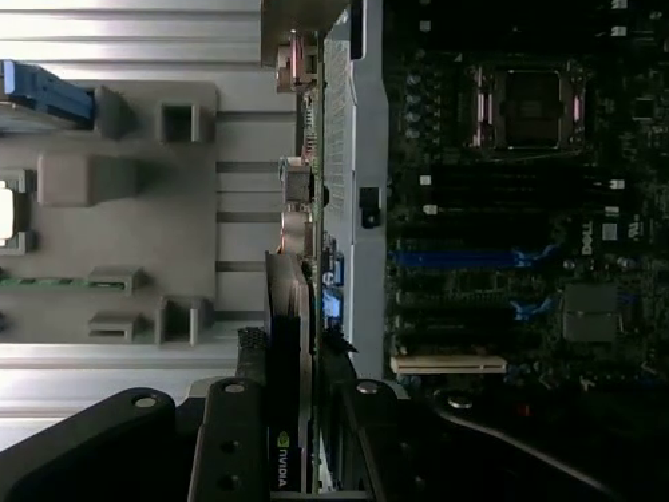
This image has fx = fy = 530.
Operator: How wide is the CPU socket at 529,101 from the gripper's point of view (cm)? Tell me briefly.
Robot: For the CPU socket at 529,101, the width is 8.6 centimetres.
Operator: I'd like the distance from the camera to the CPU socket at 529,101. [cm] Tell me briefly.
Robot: The CPU socket at 529,101 sits 40.3 centimetres from the camera.
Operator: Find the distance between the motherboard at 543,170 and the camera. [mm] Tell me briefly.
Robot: From the viewpoint of this photo, the motherboard at 543,170 is 404 millimetres away.
